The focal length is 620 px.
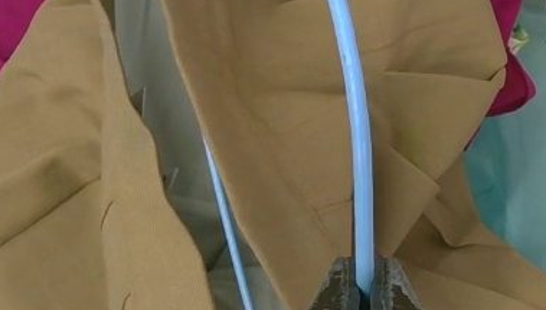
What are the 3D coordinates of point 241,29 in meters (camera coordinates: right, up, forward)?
(-0.013, 0.055, 0.284)

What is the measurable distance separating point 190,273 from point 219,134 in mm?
58

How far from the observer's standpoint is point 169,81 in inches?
10.45

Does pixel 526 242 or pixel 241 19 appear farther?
pixel 526 242

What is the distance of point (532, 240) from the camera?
35.8 cm

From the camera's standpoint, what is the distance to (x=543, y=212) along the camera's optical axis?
0.36m

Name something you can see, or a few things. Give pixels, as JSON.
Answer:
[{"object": "blue hanger", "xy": [356, 139]}]

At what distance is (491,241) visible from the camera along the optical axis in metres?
0.36

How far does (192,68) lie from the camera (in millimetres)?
254

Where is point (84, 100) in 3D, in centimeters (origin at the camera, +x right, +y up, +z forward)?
(-9.4, 2.7, 33.9)

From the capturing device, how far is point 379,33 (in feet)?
1.02

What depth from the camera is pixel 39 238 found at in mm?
354

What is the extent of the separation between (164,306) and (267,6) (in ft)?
0.48

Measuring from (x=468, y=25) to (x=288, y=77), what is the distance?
4.30 inches

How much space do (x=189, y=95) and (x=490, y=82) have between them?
162 mm

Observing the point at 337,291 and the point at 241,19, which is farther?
the point at 241,19

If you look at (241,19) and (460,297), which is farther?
(460,297)

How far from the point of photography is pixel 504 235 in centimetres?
40.9
